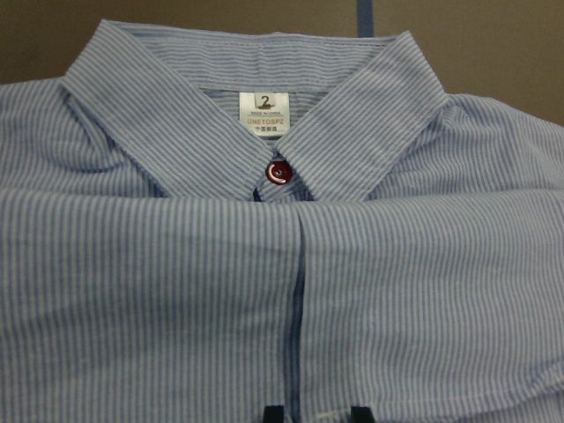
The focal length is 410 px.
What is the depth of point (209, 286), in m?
0.145
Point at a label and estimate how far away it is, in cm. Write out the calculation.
Pixel: (263, 110)
Opposite edges: (240, 115), (289, 115)
Span in pixels = 289 − 240 = 49 px
Real span ≈ 2.5 cm
Distance from the camera = focal length × real span / span in pixels = 410 × 2.5 / 49 = 20.9 cm
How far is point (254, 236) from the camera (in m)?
0.146
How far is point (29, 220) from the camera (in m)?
0.135
